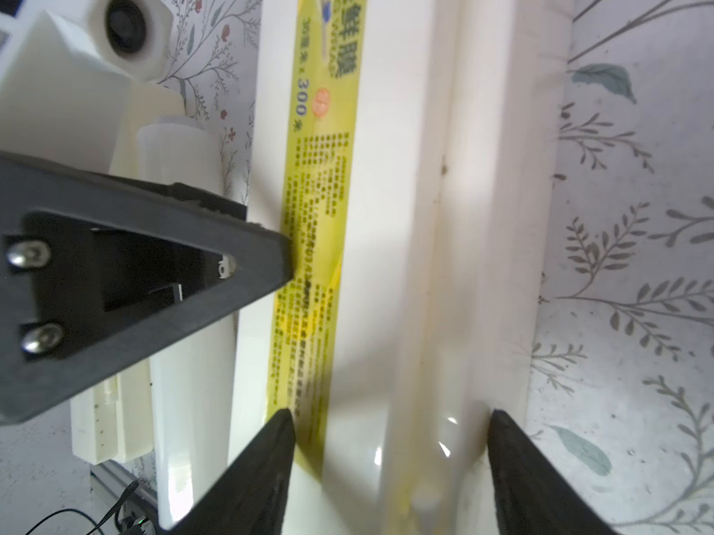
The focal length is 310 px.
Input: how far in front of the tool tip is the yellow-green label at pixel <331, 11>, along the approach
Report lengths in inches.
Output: 2.0 in
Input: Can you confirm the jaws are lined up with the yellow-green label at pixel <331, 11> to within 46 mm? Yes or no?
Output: no
